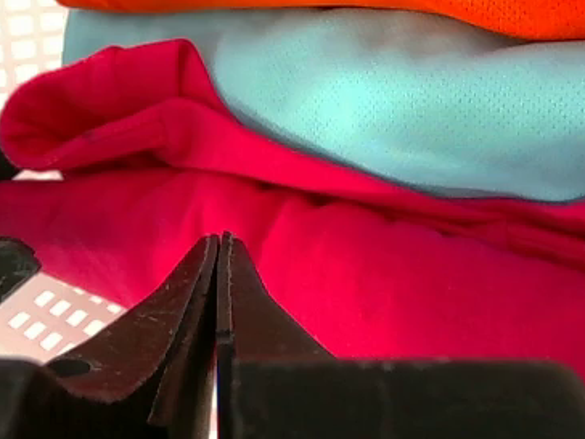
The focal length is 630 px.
For this image, is the camera closer to the spot at pixel 24,69 or not, when compared with the spot at pixel 184,192?
A) Yes
B) No
B) No
For this image, is the camera closer to the spot at pixel 73,137 or not, when compared with the spot at pixel 169,290?
A) Yes
B) No
B) No
For this image, is the camera closer to the spot at pixel 192,142 or not, when compared with the spot at pixel 179,298?
A) Yes
B) No
B) No
